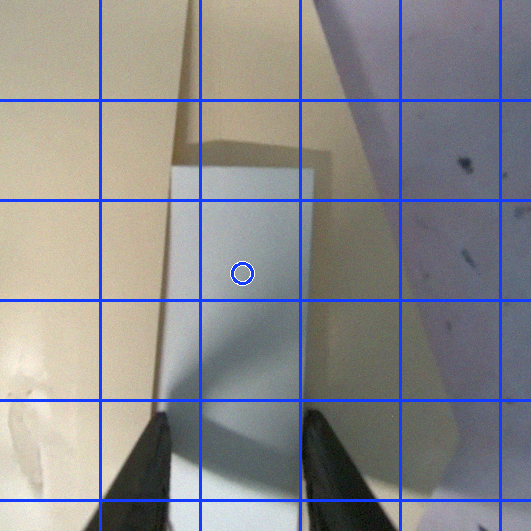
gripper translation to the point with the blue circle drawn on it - 0.4 cm right, 3.6 cm up, 1.3 cm forward
